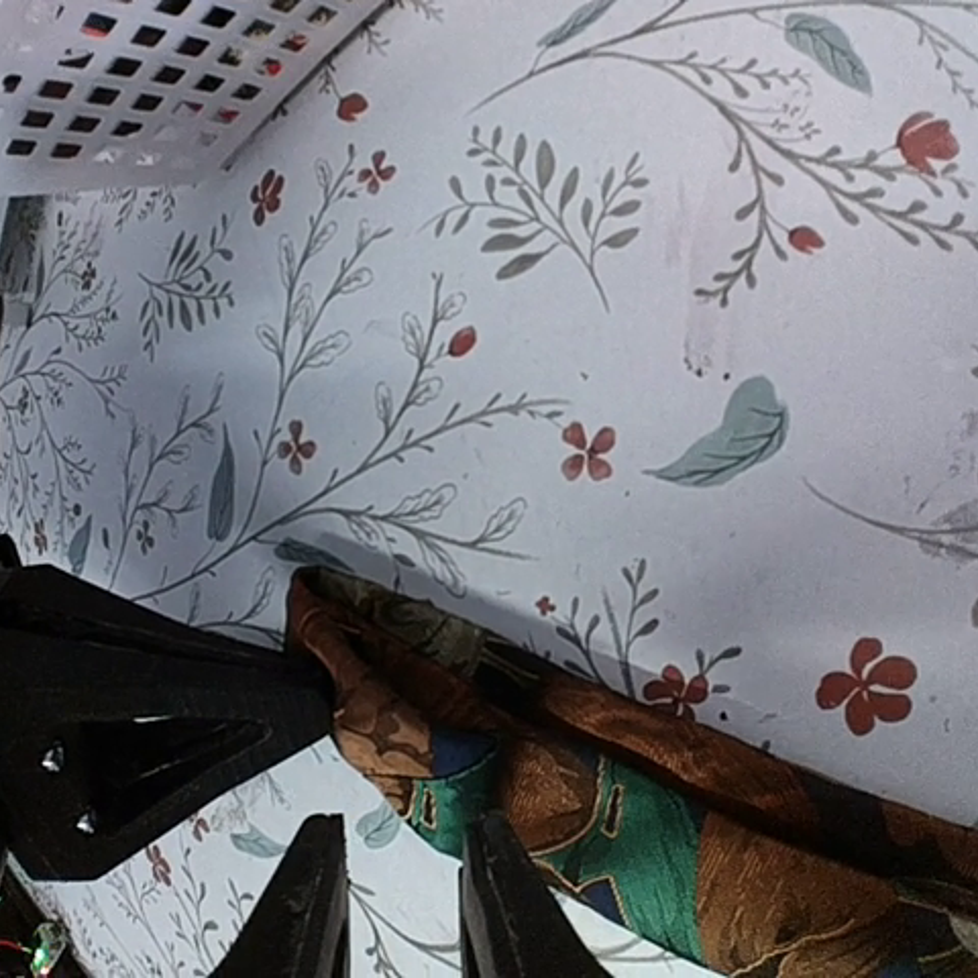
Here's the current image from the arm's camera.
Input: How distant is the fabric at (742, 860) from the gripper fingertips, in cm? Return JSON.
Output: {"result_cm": 5.8}
